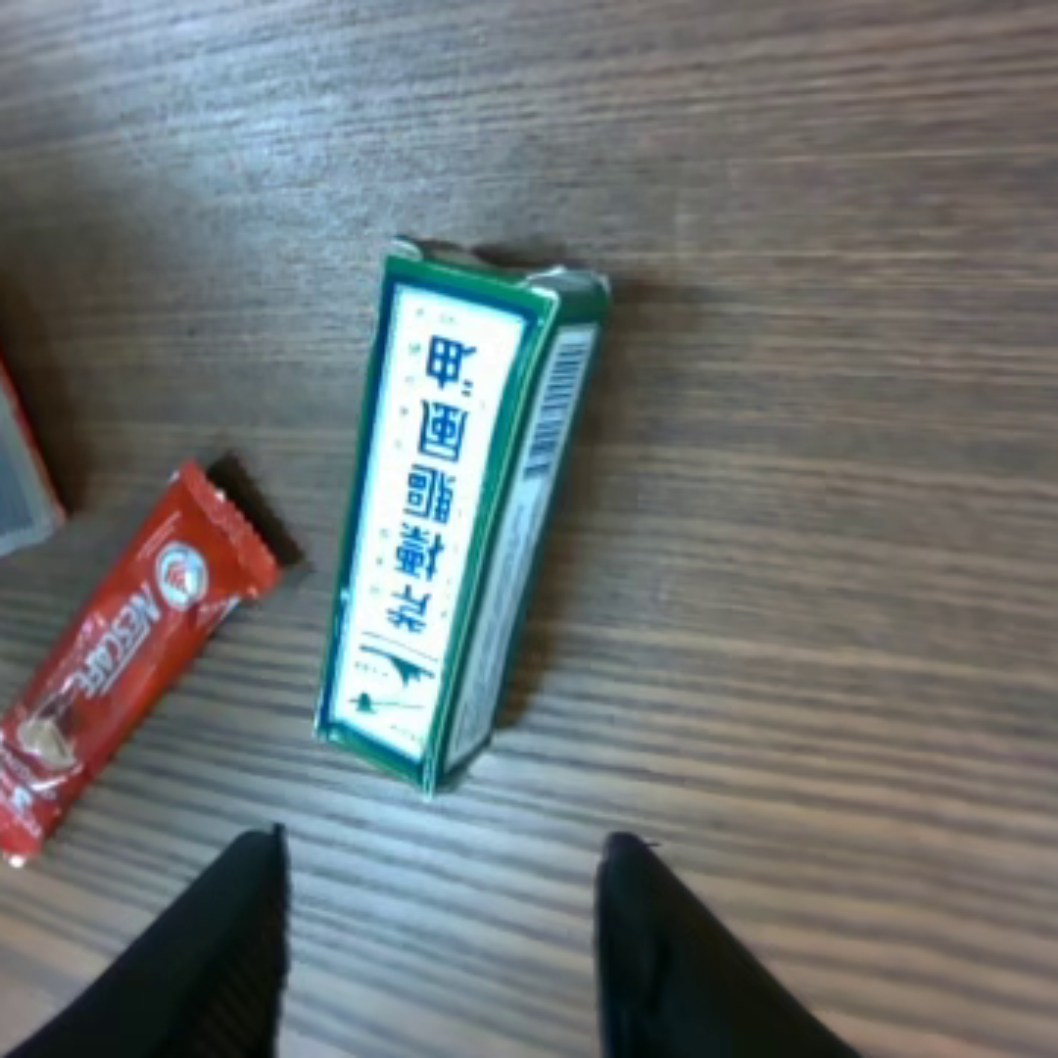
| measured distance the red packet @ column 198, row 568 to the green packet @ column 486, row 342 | 9 cm |
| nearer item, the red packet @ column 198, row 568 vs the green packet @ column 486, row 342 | the green packet |
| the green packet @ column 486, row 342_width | 3 cm |
